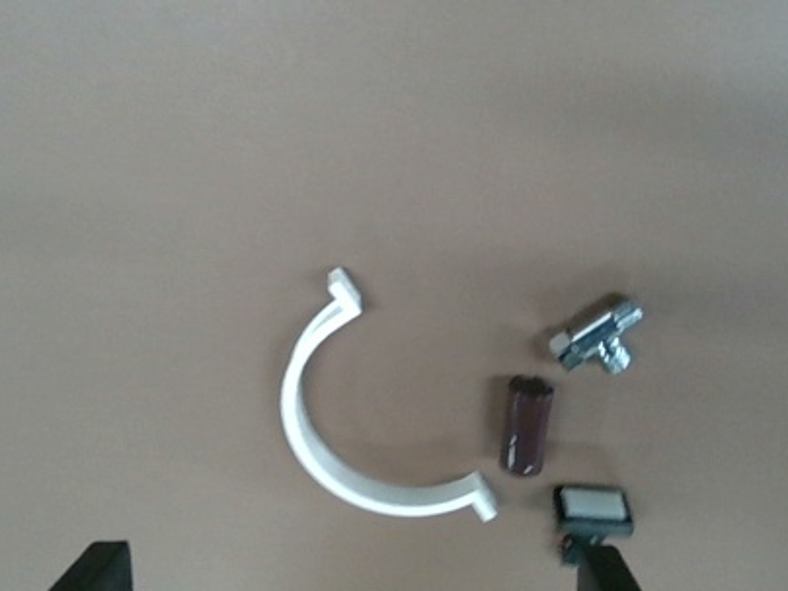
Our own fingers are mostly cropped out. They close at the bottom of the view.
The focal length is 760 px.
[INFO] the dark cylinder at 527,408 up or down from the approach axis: down
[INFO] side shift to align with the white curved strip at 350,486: 2.6cm to the left
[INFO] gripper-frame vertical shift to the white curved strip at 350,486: 9.5cm down
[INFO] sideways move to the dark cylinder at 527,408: 8.9cm to the right
